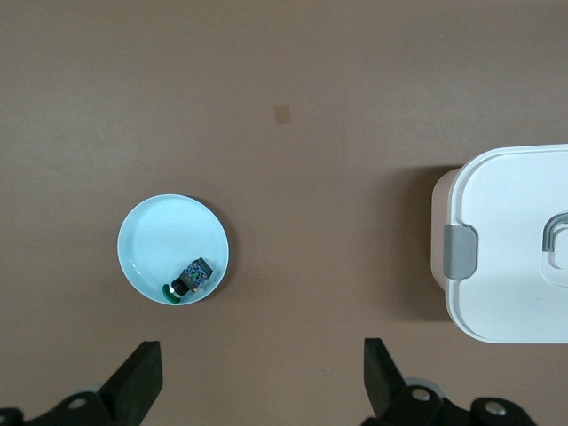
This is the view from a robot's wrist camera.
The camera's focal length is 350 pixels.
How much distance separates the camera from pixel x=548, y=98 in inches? Approximately 20.3 inches
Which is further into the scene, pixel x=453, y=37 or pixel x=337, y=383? Pixel x=337, y=383
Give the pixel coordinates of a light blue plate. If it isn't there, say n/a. x=154, y=235
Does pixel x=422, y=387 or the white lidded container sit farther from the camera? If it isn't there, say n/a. The white lidded container
